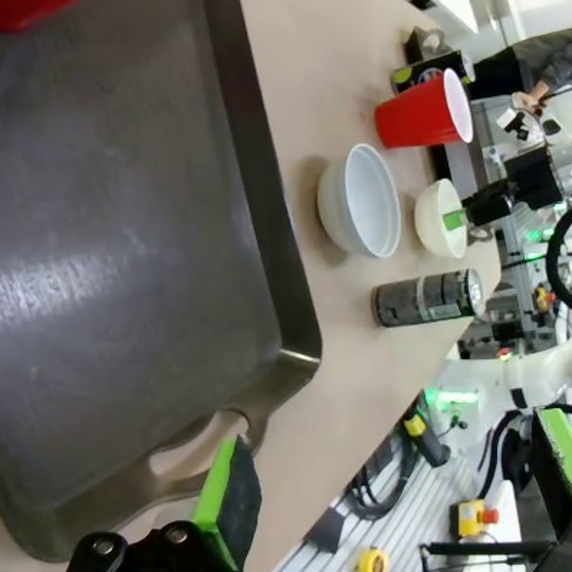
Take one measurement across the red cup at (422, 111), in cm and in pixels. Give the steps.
Real size ≈ 7.1 cm
Opposite edges: (419, 85), (426, 145)
Size in pixels = √((426 - 419)² + (145 - 85)²) = 60 px
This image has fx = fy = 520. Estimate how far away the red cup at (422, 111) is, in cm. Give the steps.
Distance = focal length × real size / size in pixels = 520 × 7.1 / 60 = 61.5 cm
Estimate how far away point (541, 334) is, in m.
2.56
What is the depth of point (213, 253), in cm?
37.4
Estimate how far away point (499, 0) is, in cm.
316.4
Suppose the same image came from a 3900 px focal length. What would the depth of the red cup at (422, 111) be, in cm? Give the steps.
Distance = focal length × real size / size in pixels = 3900 × 7.1 / 60 = 461.5 cm
